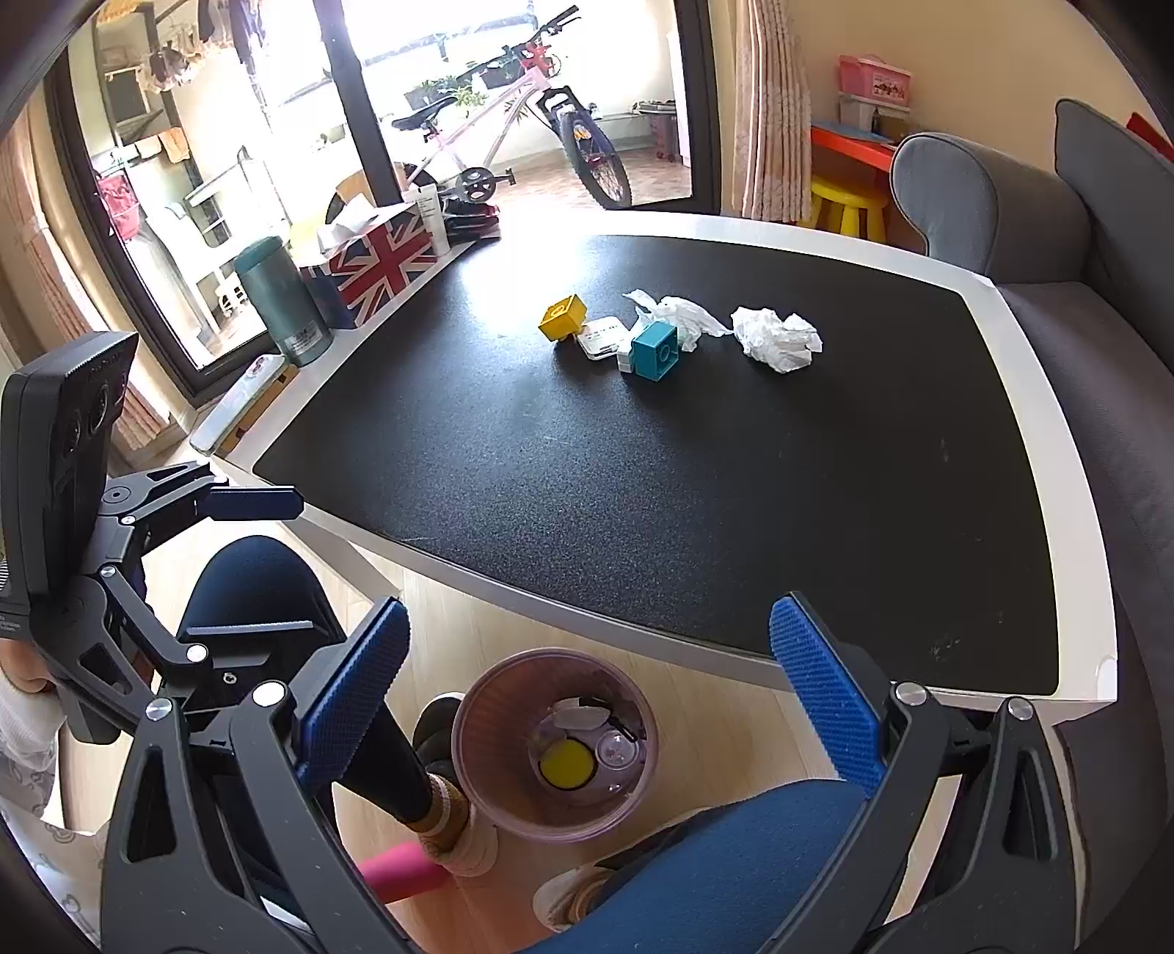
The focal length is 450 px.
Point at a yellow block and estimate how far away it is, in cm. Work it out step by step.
Position in the image: (561, 317)
Endpoints: (540, 332), (586, 307)
Span in pixels = √((586 − 540)² + (332 − 307)²) = 52 px
True span ≈ 4.3 cm
Depth = focal length × true span / span in pixels = 450 × 4.3 / 52 = 37.2 cm
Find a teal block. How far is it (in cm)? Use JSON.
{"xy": [656, 351], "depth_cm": 30.5}
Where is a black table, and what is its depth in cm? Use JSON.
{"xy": [734, 514], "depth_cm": 24.5}
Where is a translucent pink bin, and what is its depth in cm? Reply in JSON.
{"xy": [554, 745], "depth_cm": 54.3}
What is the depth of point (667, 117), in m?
1.87
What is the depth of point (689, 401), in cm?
30.6
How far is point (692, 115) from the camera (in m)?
1.15
